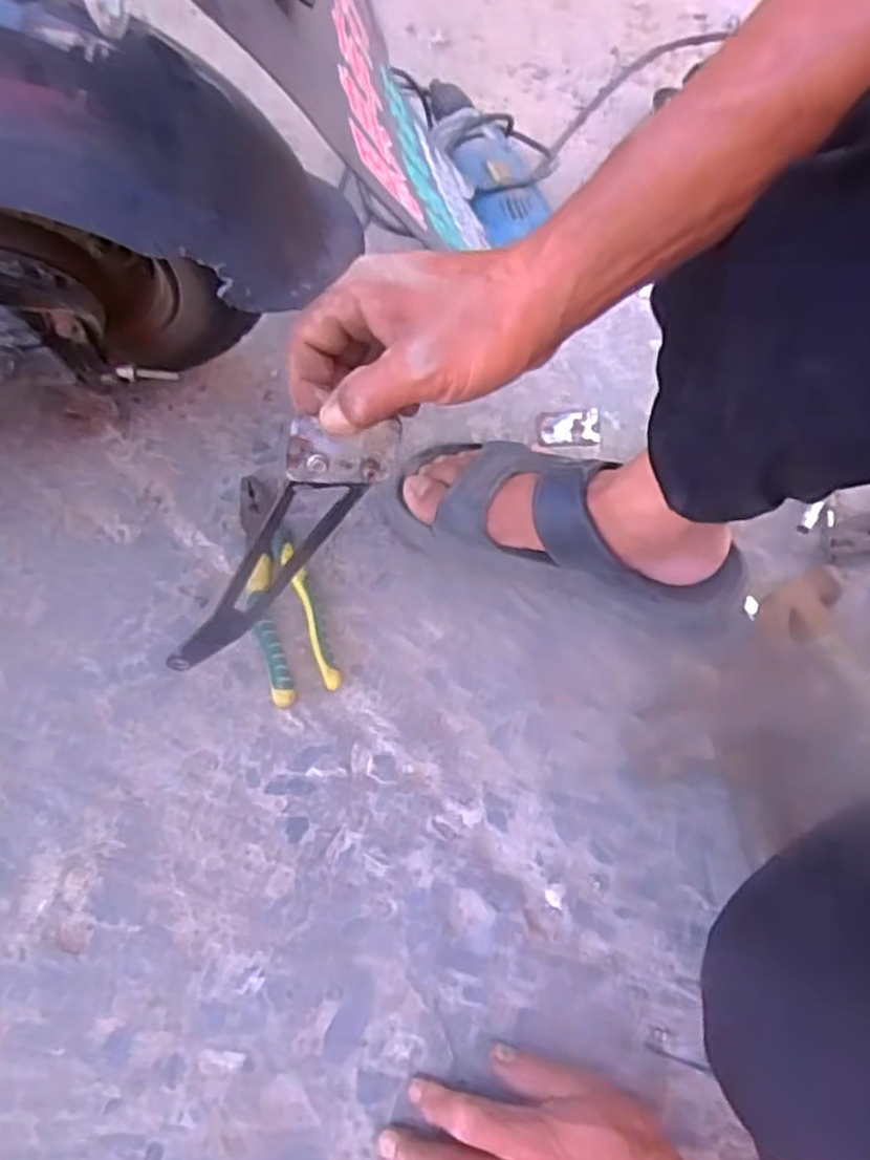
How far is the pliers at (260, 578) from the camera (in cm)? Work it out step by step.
Opposite edges: (257, 478), (326, 689)
True size across the line of sight ≈ 17.6 cm
Size in the image = √((326 − 257)² + (689 − 478)²) = 222 px
Focal length ≈ 800 px
Distance = focal length × true size ÷ size in the image = 800 × 17.6 ÷ 222 = 63.4 cm
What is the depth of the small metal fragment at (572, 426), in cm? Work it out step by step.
Opposite edges: (535, 430), (600, 427)
True size across the line of sight ≈ 5.8 cm
Size in the image = √((600 − 535)² + (430 − 427)²) = 65 px
Distance = focal length × true size ÷ size in the image = 800 × 5.8 ÷ 65 = 71.4 cm
